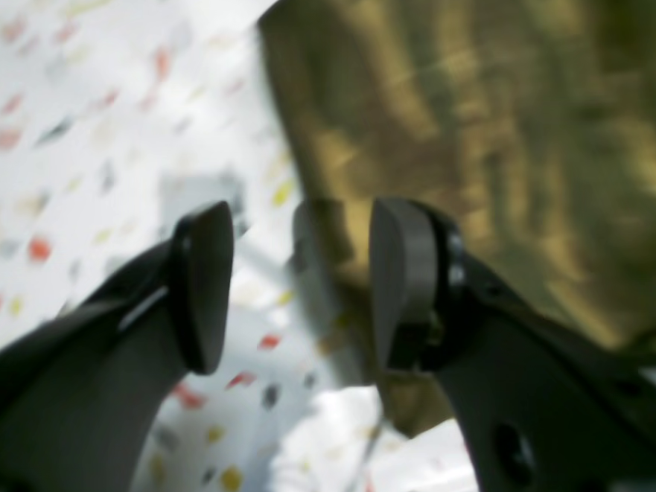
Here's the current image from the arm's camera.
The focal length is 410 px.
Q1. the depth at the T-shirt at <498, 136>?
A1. 19.0 cm.

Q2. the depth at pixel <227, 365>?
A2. 18.4 cm.

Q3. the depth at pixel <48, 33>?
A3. 19.3 cm.

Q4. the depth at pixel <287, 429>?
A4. 18.1 cm.

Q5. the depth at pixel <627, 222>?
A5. 18.6 cm.

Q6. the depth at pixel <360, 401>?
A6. 18.2 cm.

